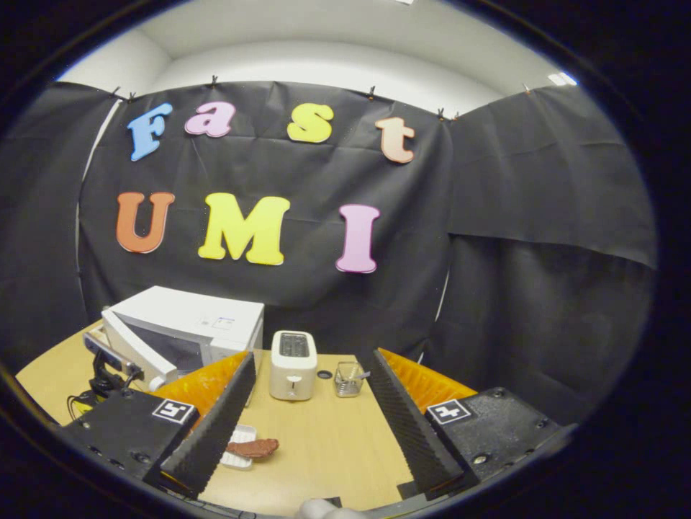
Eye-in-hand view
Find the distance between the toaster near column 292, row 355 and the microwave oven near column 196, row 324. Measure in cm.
approx. 25.2 centimeters
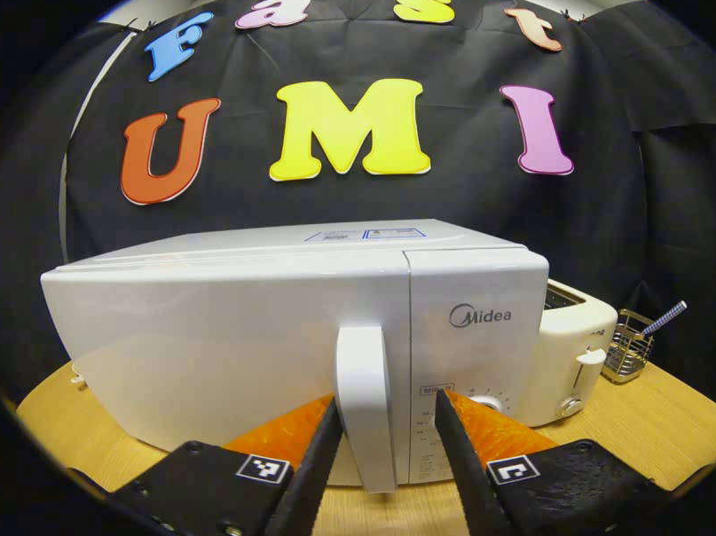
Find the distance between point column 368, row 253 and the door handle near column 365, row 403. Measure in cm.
approx. 7.7 centimeters
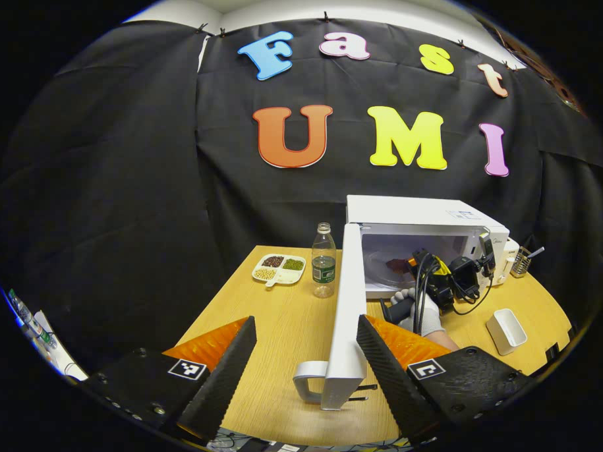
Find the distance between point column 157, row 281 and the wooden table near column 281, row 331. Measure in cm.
approx. 61.7 centimeters
